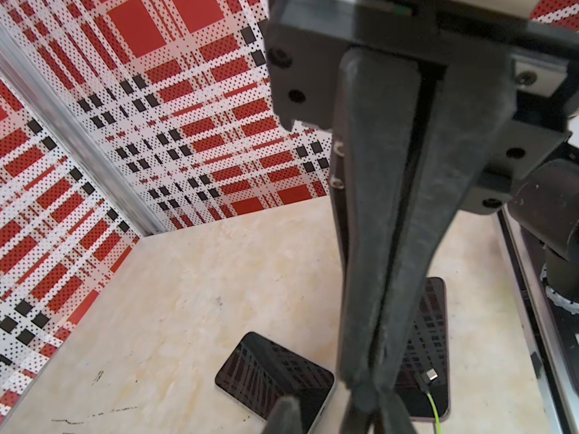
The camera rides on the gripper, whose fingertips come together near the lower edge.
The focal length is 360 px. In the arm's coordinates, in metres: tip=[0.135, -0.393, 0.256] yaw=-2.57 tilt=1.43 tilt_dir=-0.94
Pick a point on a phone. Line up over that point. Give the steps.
Phone: pixel (263, 371)
Spot straight below the gripper: (336, 417)
Offset right in the image ~ -0.178 m
Offset up in the image ~ 0.186 m
Image right, in the arm's axes = (cos(yaw), sin(yaw)) = (cos(-2.57), sin(-2.57)) = (-0.841, -0.541)
Image up, in the arm's axes = (-sin(yaw), cos(yaw)) = (0.541, -0.841)
Move = offset right * image right + offset up * image up = -0.178 * (-0.841, -0.541) + 0.186 * (0.541, -0.841) = (0.250, -0.060) m
New position = tip + move = (0.135, -0.393) + (0.250, -0.060) = (0.385, -0.453) m
Distance to move = sqrt(0.250**2 + (-0.060)**2) = 0.257 m
Lined up already (within 0.02 m)? 0.257 >= 0.02, so no
